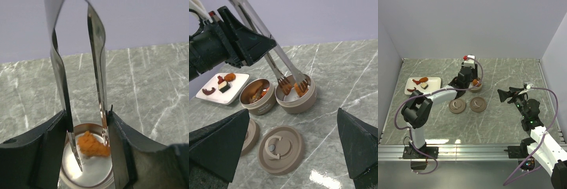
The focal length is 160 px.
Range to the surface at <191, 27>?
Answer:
Estimated at 77.8 centimetres.
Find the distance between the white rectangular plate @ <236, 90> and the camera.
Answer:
Roughly 62.5 centimetres from the viewpoint.
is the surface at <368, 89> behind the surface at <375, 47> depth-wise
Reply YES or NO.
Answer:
NO
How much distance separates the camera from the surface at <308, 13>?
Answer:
Around 55.5 centimetres.
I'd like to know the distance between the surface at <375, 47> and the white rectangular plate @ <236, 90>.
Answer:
About 51.8 centimetres, straight-line.
